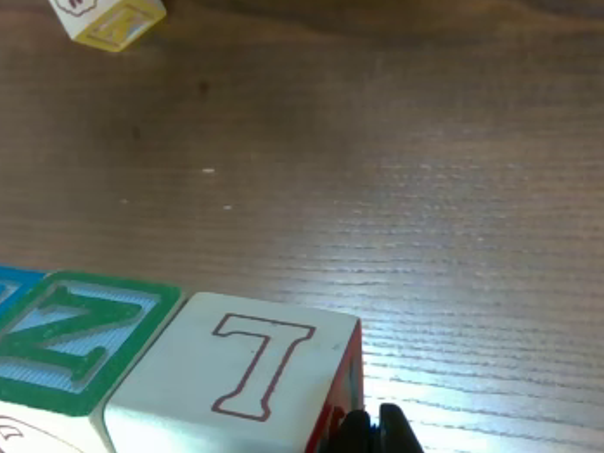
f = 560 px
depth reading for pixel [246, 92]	23.8 cm
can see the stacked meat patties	no
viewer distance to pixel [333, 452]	7.7 cm
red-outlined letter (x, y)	[250, 376]
